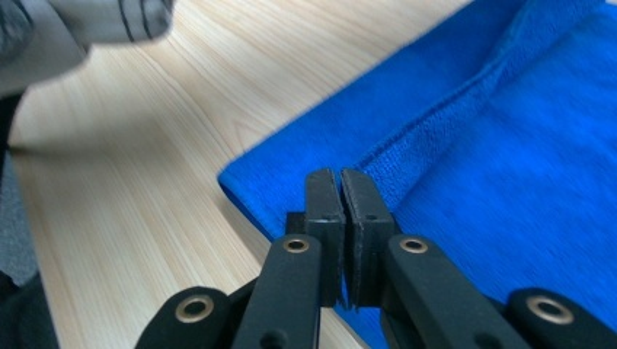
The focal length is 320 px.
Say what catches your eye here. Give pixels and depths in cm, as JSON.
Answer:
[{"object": "towel", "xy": [510, 146], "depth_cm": 17.2}]

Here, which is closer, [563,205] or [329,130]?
[563,205]

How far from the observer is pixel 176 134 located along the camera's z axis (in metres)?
0.206

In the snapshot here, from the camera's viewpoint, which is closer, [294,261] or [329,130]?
[294,261]

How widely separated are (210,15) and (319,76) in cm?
14.3

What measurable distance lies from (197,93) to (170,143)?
0.047m

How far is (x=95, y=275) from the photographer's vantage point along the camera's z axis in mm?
156

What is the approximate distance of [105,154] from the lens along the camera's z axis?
0.203m

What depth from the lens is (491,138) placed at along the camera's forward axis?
0.576ft

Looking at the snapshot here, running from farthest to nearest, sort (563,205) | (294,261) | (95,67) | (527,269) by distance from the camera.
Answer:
1. (95,67)
2. (563,205)
3. (527,269)
4. (294,261)

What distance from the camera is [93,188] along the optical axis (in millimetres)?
188

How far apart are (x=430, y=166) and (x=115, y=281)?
16.8cm

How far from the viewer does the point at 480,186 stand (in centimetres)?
15.9

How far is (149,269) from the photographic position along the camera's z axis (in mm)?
155

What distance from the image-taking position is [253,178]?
16.6cm

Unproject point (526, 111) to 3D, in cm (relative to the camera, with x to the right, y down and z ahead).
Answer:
(12.8, -3.7, 18.4)

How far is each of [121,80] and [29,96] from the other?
0.242 ft

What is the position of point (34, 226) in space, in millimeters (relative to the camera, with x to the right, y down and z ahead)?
(-154, 29, 177)
